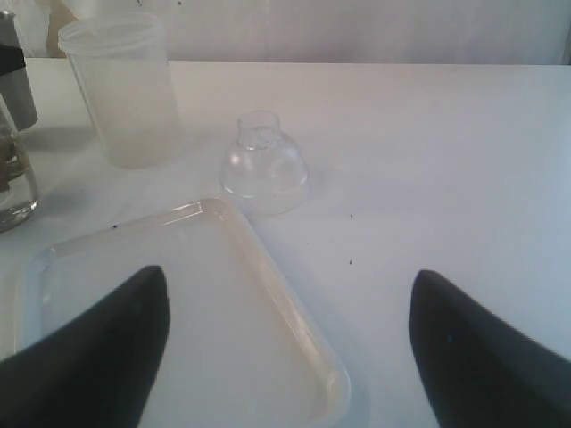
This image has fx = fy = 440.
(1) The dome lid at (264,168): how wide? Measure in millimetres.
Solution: 81 millimetres
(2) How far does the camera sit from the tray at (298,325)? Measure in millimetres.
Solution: 296 millimetres
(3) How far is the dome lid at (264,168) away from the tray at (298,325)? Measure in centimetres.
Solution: 14.9 centimetres
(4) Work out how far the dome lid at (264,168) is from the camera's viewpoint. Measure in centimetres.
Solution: 39.2 centimetres
